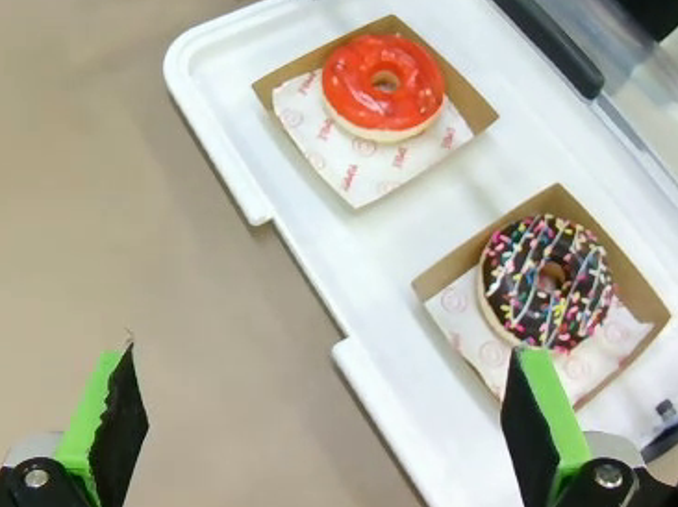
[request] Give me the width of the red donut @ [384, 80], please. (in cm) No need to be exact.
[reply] I'd estimate 9 centimetres.
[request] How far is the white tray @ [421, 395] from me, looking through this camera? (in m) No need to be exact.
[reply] About 0.41 metres.
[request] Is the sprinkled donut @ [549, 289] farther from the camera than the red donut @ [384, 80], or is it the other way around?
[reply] The red donut is deeper.
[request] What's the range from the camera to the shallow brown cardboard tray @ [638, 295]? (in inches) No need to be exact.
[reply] The camera is 17 inches from the shallow brown cardboard tray @ [638, 295].
